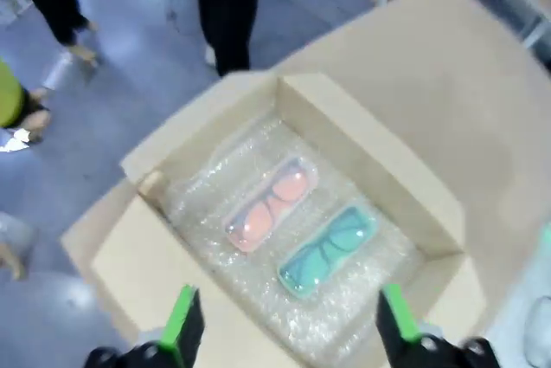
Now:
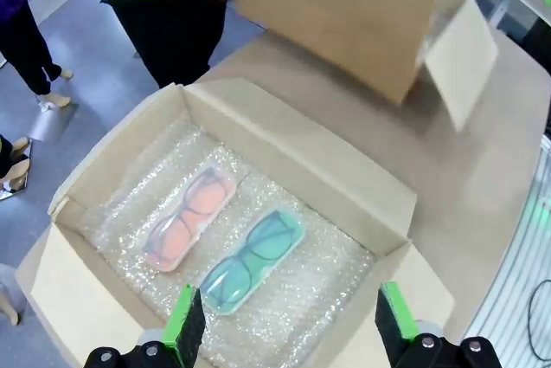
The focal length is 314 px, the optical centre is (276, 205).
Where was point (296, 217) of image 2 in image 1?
[369, 214]
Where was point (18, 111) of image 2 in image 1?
[38, 60]
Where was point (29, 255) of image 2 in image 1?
[87, 222]
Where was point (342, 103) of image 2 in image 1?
[411, 115]
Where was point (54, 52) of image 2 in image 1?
[82, 1]
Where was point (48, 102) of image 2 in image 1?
[72, 54]
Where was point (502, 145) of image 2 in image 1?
[532, 173]
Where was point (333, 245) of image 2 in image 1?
[397, 243]
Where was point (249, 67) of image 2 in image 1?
[330, 63]
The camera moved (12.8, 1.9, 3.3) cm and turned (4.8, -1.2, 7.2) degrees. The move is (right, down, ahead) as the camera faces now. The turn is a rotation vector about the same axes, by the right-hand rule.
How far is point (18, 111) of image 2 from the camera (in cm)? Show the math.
Match in image 1: (38, 60)
Lens distortion: too large to triangulate
Depth ≈ 160.3 cm
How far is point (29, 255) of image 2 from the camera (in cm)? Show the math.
Match in image 1: (87, 222)
Lens distortion: too large to triangulate
Depth ≈ 40.8 cm
